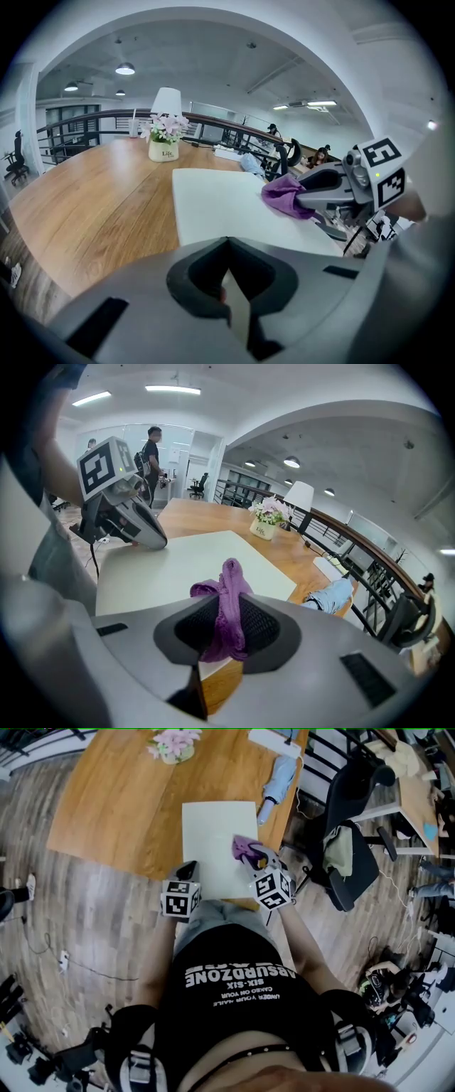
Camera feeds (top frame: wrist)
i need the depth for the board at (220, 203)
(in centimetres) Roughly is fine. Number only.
17
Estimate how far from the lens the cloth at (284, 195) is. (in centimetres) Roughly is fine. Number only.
17
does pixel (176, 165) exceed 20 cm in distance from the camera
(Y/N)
Y
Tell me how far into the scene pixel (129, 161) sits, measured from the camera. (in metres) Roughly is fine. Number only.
0.32
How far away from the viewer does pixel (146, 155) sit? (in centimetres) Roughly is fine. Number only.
40
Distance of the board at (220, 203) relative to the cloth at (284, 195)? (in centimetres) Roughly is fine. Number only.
11
